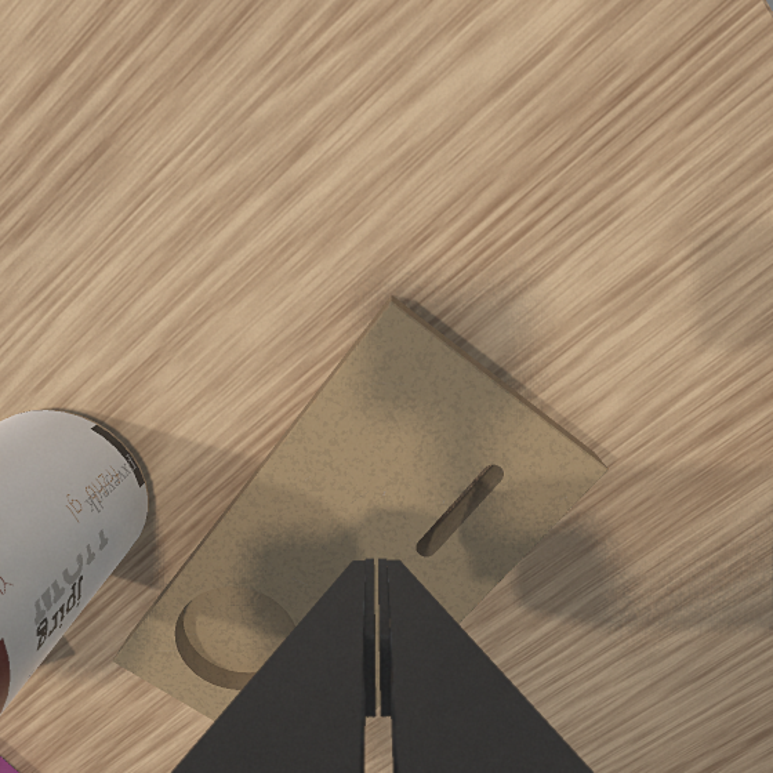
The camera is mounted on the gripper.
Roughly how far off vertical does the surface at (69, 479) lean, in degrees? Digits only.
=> 0
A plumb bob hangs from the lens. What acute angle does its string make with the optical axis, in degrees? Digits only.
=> 17
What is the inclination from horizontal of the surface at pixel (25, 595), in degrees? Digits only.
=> 90
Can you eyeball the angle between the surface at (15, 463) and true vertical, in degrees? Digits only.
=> 0
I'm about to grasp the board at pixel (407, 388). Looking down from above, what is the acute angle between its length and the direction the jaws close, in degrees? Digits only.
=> 52
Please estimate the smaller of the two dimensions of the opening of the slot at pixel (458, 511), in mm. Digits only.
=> 6
